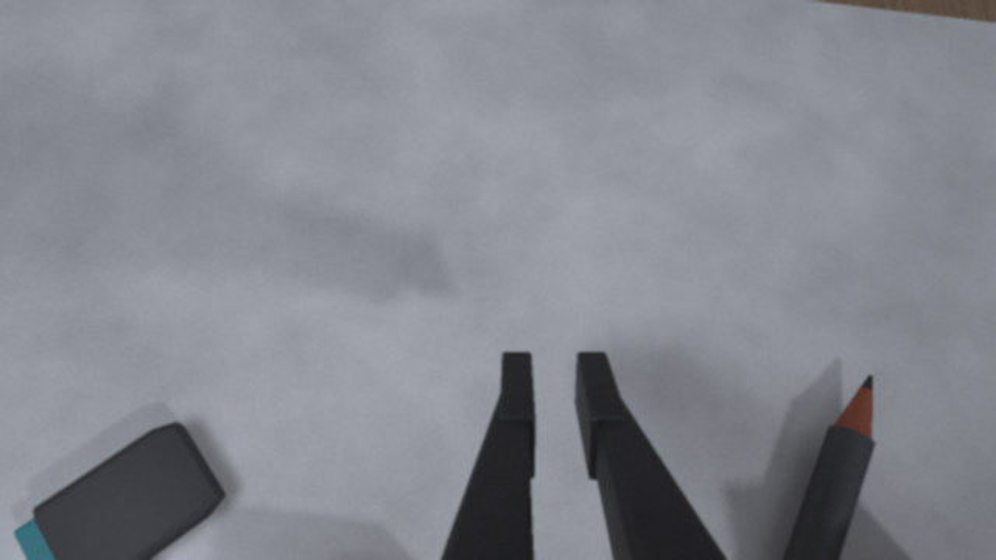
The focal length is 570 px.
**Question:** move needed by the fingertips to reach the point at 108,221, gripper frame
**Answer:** Approximately 14.8 centimetres left, 2.5 centimetres up and 5.8 centimetres forward.

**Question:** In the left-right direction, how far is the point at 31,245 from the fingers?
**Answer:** 17.0 centimetres left, approximately.

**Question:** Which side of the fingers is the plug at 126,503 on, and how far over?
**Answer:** Approximately 11.7 centimetres left.

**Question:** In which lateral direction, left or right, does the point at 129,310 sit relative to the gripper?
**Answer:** left

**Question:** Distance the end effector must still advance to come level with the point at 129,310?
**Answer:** About 4.0 centimetres, forward only.

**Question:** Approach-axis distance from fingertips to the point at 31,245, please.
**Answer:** Still 5.0 centimetres.

